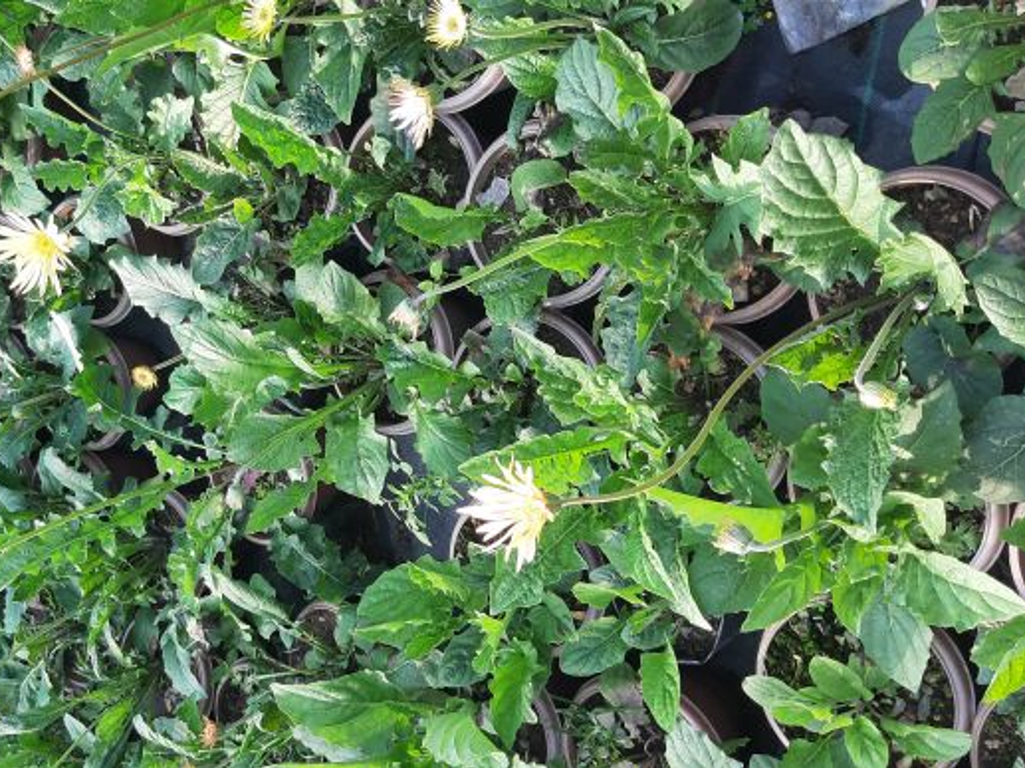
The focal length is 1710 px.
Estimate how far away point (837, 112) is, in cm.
137.6
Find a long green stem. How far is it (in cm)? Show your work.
Position in the image: (722, 407)
Edges: (556, 507), (897, 296)
Size in the image = √((897 − 556)² + (507 − 296)²) = 401 px
Actual size ≈ 30.3 cm
Depth = focal length × actual size ÷ size in the image = 1710 × 30.3 ÷ 401 = 129.2 cm
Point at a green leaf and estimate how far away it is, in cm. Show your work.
Position in the image: (823, 209)
Edges: (792, 122), (847, 274)
Size in the image = √((847 − 792)² + (274 − 122)²) = 162 px
Actual size ≈ 11.5 cm
Depth = focal length × actual size ÷ size in the image = 1710 × 11.5 ÷ 162 = 121.4 cm
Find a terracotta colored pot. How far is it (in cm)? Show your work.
Position in the image: (480, 187)
Edges: (484, 151), (573, 304)
Size in the image = √((573 − 484)² + (304 − 151)²) = 177 px
Actual size ≈ 15.6 cm
Depth = focal length × actual size ÷ size in the image = 1710 × 15.6 ÷ 177 = 150.7 cm
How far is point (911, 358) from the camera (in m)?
1.257
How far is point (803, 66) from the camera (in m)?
1.392
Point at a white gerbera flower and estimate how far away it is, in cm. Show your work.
Position in the image: (510, 512)
Edges: (502, 469), (522, 568)
Size in the image = √((522 − 502)² + (568 − 469)²) = 101 px
Actual size ≈ 7.3 cm
Depth = focal length × actual size ÷ size in the image = 1710 × 7.3 ÷ 101 = 123.6 cm
